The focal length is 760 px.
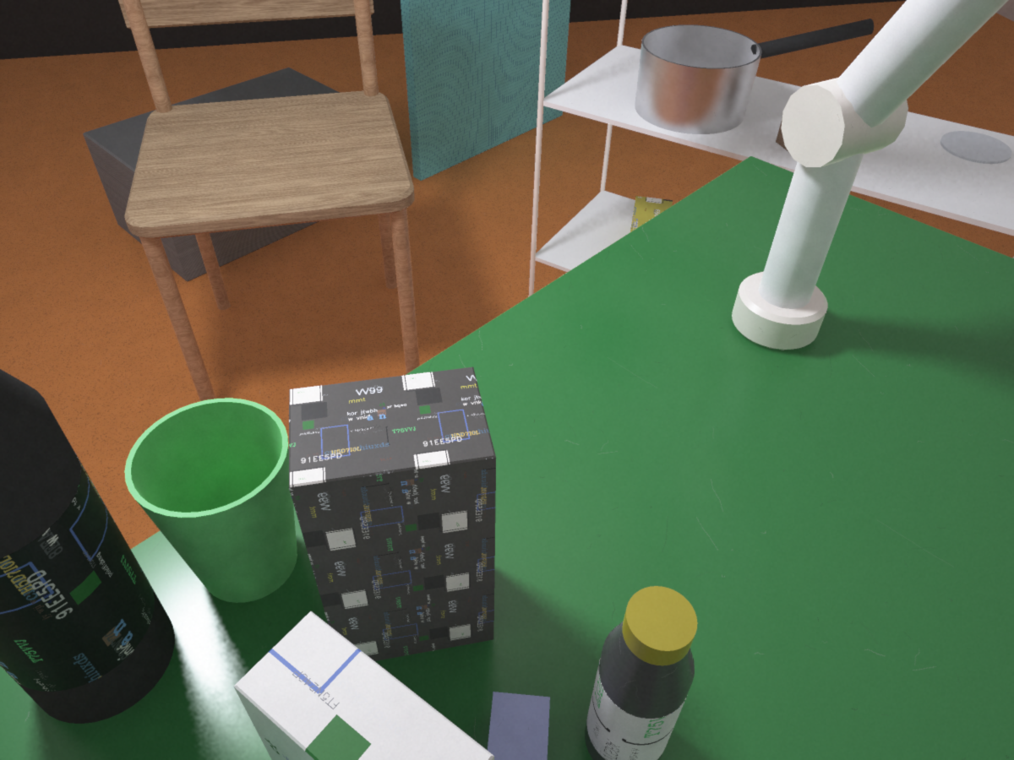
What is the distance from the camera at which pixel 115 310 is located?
1701 mm

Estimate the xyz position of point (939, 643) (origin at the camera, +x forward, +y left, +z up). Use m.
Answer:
(0.453, -0.258, -0.158)

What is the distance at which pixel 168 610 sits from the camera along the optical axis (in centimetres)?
45.9

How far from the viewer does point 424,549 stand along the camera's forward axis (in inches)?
14.61

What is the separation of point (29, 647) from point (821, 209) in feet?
1.84

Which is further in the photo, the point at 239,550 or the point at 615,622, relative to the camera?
the point at 615,622

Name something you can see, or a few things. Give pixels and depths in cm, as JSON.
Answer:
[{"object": "cup", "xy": [215, 475], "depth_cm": 47.0}, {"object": "box", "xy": [398, 508], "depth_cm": 34.5}]

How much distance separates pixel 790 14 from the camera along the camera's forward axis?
3.21 metres

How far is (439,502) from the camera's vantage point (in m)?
0.35

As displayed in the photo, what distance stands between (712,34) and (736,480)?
0.87 m

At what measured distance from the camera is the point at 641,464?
1.801 ft

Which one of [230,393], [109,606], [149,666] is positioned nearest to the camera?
[109,606]

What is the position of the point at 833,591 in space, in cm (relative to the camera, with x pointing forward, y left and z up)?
(47.7, -20.5, -13.3)

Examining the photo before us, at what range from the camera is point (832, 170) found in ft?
1.78

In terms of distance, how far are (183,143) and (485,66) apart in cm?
104.2

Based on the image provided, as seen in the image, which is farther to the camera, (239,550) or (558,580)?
(558,580)

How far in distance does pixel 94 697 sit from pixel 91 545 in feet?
0.34

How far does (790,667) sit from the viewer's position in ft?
1.44
